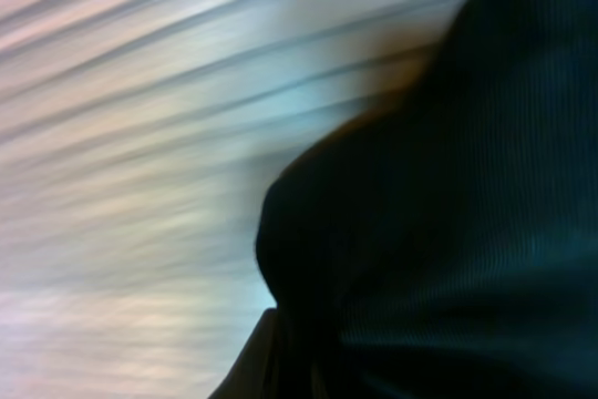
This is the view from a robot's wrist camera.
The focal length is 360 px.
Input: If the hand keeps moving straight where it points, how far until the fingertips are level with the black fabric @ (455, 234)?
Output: 0.016m
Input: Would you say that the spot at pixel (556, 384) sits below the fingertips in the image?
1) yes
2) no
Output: 1
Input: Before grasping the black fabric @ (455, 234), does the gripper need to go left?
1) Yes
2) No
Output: 2
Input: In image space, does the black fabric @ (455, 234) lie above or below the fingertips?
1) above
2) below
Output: 1
